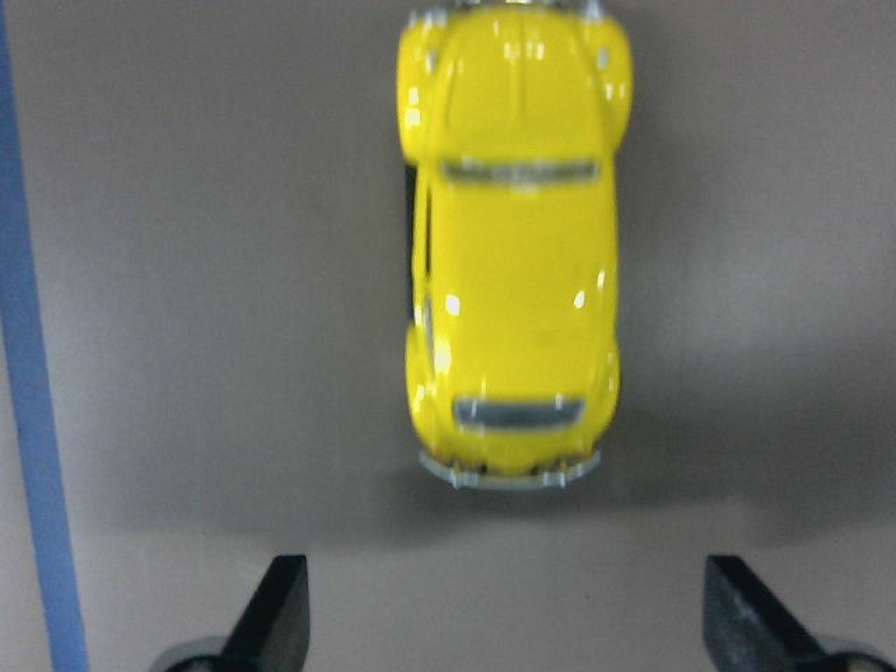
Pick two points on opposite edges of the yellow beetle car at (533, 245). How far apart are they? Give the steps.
Physical size ~ 4.3 cm
Edge pixels: (409, 245), (618, 245)
Size in pixels = 618 - 409 = 209 px
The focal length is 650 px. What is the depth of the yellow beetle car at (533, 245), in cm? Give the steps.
Distance = focal length * physical size / size in pixels = 650 * 4.3 / 209 = 13.4 cm
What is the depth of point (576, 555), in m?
0.17
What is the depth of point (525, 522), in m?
0.17
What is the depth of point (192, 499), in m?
0.17
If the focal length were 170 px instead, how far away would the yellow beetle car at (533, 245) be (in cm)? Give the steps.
Distance = focal length * physical size / size in pixels = 170 * 4.3 / 209 = 3.5 cm
